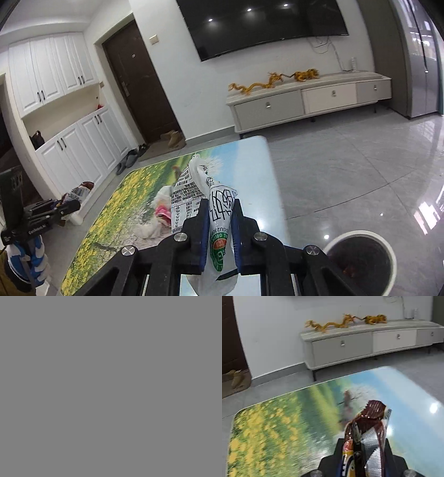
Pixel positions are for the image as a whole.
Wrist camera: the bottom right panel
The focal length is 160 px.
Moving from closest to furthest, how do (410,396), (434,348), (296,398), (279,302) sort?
(410,396) → (296,398) → (279,302) → (434,348)

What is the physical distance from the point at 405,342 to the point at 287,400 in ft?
5.218

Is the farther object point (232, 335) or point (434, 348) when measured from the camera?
point (434, 348)

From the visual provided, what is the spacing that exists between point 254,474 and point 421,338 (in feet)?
6.608

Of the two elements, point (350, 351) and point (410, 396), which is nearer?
point (410, 396)

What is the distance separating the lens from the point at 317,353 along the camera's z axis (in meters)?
1.391

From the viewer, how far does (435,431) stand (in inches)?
12.28

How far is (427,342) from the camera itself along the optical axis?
1.753 m

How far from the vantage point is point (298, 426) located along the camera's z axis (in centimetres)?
39.6

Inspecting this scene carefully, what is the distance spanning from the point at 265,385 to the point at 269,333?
1.699 ft

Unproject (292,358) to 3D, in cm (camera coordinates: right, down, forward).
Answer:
(-42.4, -29.4, 164.5)

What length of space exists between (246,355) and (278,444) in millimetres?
1416

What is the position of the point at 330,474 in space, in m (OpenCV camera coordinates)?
(-0.003, 0.045, 0.076)

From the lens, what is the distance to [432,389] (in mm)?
1196

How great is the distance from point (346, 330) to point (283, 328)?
0.612m

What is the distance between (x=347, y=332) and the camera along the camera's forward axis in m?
1.393

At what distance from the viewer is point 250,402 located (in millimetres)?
1385

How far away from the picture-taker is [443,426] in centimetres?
31.7

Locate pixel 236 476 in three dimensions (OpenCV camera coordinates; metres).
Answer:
(-0.232, 0.192, 0.283)

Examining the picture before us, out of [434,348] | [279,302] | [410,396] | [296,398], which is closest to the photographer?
[410,396]

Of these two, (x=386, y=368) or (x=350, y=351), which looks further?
(x=350, y=351)

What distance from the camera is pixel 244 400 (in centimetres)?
143.0

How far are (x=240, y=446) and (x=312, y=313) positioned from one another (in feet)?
4.618
